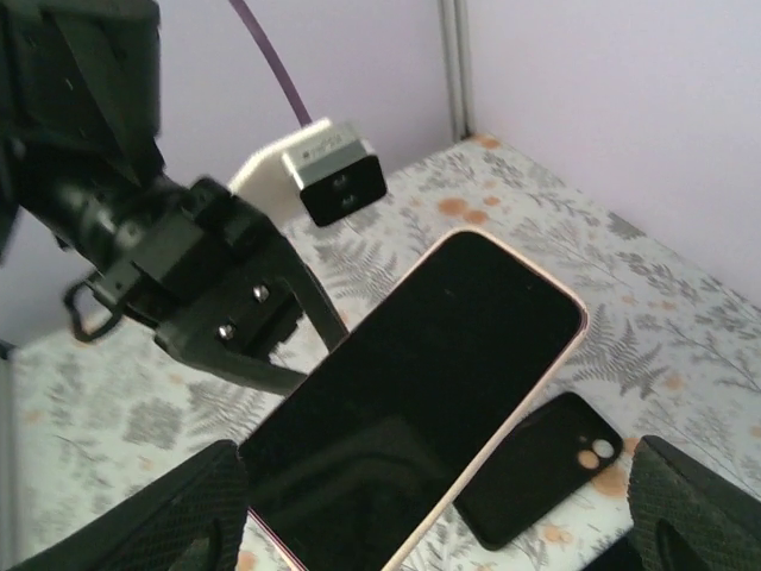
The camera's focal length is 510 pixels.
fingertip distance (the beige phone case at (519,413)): 10.7 cm
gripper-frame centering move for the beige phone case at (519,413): right: 2.9 cm, down: 5.5 cm
